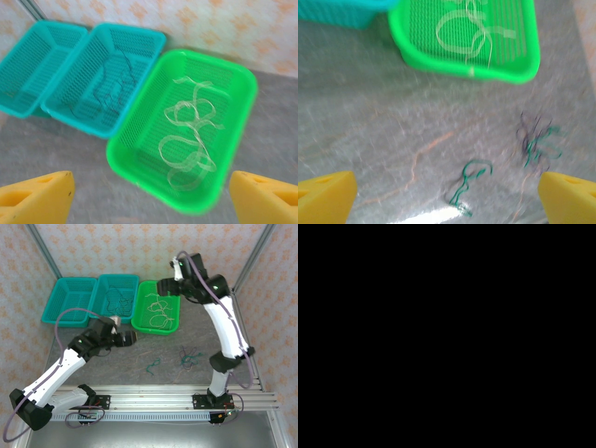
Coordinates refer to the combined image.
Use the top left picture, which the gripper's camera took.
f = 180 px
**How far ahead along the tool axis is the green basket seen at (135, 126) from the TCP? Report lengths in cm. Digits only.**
35.7

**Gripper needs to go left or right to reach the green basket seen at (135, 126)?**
left

